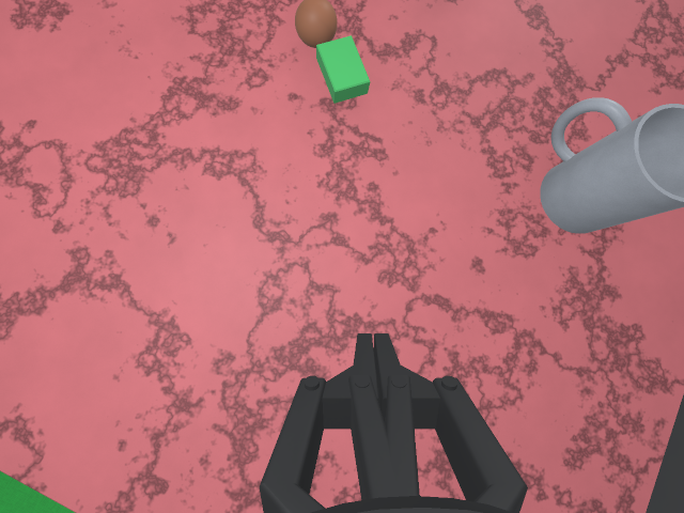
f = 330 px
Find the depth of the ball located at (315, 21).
Roughly 0.288 meters from the viewpoint.
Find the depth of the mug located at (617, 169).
Roughly 0.236 meters from the viewpoint.
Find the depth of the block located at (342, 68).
Roughly 0.301 meters from the viewpoint.
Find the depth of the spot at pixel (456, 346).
Roughly 0.290 meters from the viewpoint.
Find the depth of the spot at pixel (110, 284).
Roughly 0.277 meters from the viewpoint.
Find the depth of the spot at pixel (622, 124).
Roughly 0.242 meters from the viewpoint.
